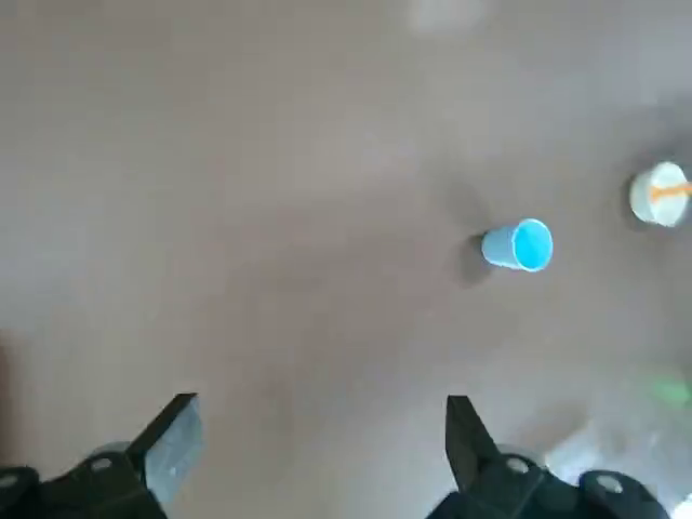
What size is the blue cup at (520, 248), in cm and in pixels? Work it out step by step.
True size: about 9.9 cm
Edges: (486, 259), (551, 239)
Size in pixels = sqrt((551 - 486)^2 + (259 - 239)^2) = 68 px
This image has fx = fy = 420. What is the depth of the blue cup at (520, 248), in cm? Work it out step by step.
Depth = focal length * true size / size in pixels = 420 * 9.9 / 68 = 61.1 cm
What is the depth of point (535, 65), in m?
0.726
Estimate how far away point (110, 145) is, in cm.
47.5
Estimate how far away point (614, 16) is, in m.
0.800
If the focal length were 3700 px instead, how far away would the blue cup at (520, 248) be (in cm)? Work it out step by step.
Depth = focal length * true size / size in pixels = 3700 * 9.9 / 68 = 538.7 cm
